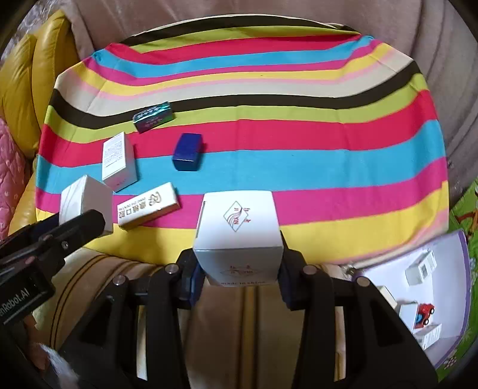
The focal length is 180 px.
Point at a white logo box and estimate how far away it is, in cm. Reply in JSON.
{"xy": [239, 233], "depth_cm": 8.0}
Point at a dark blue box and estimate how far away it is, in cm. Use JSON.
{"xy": [188, 151], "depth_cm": 21.9}
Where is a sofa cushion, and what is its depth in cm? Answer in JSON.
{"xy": [99, 275], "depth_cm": 12.2}
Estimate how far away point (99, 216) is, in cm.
9.6
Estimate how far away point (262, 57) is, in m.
0.425
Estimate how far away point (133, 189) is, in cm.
22.1
